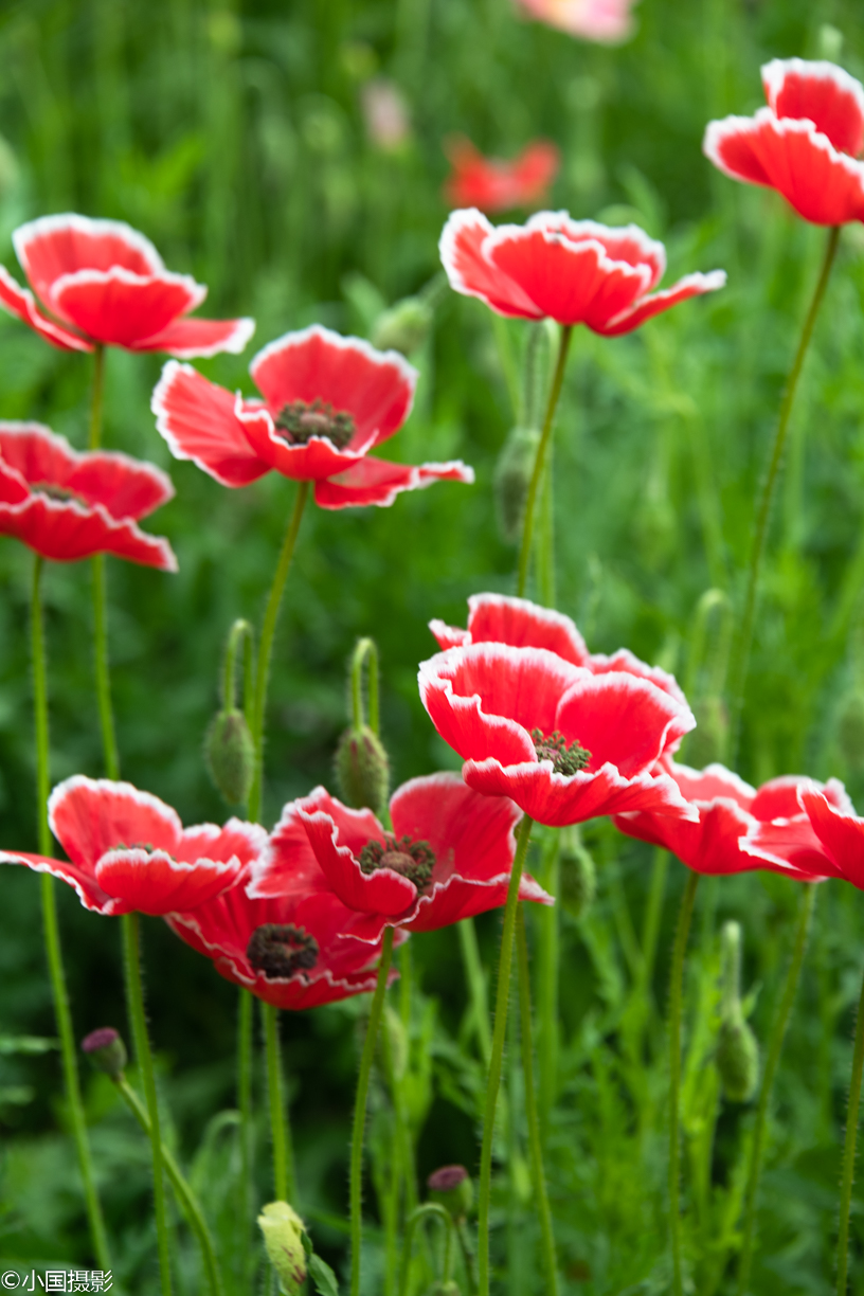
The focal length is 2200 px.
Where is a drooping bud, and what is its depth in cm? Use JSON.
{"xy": [735, 1025], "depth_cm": 49.7}
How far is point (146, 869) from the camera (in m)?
0.42
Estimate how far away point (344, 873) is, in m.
0.42
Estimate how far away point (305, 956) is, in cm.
45.2
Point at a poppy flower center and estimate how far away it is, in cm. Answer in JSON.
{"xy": [315, 423], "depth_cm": 49.4}
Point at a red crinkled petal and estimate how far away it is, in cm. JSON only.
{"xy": [338, 380], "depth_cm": 51.8}
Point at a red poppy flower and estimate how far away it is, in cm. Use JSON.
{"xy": [302, 420], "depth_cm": 49.6}
